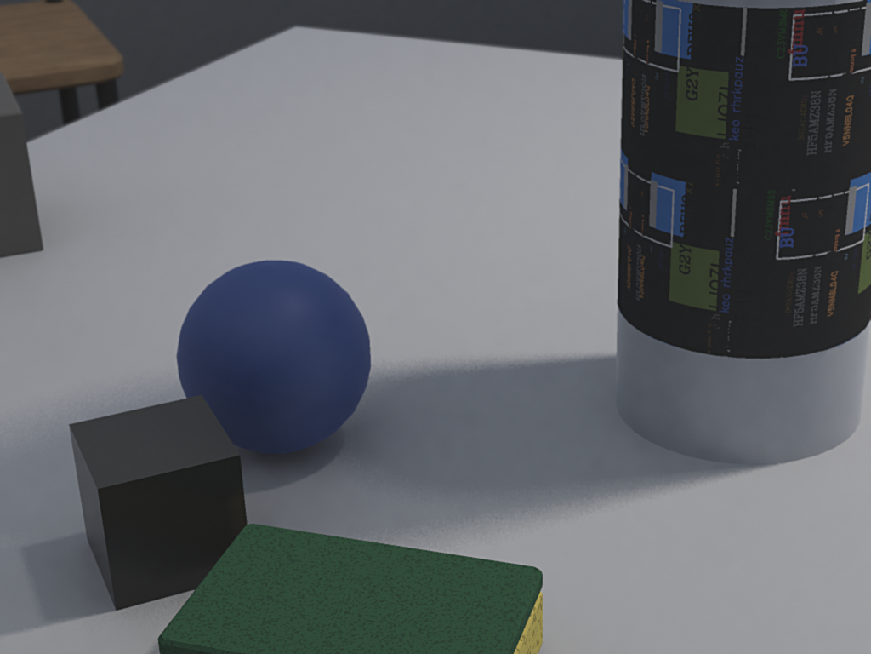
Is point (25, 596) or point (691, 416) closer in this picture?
point (25, 596)

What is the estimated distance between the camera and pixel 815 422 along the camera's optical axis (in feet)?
1.64

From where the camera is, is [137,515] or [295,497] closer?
[137,515]

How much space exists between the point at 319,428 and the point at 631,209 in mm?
127

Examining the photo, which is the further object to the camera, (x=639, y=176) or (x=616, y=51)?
(x=616, y=51)

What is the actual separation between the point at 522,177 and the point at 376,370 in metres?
0.23

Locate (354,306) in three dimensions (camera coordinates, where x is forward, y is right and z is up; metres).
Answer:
(0.506, -0.028, 0.007)

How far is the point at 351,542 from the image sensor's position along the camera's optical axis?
0.42 meters

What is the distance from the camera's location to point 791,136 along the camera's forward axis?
1.482ft

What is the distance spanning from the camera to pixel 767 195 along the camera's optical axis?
460 mm

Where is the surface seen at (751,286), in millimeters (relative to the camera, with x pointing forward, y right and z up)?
(473, 101, 13)

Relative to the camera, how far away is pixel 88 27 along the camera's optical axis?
2134mm

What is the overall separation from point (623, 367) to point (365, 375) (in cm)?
9.2

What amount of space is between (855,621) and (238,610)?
174mm

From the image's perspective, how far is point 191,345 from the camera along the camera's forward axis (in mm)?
491

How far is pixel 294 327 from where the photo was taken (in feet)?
1.58

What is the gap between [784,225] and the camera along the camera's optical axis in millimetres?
464

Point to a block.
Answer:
(157, 497)
